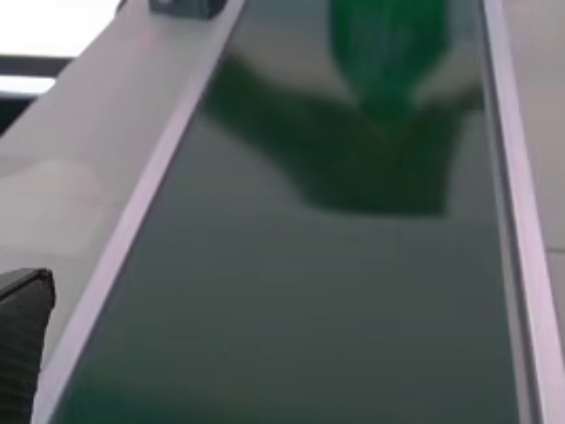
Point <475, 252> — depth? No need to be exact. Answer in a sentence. The camera is 17 cm from point <475, 252>.
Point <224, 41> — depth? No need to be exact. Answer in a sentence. That's 28 cm.
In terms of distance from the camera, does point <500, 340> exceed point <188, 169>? nope
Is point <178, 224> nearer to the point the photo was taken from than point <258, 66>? yep
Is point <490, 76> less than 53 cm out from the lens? yep
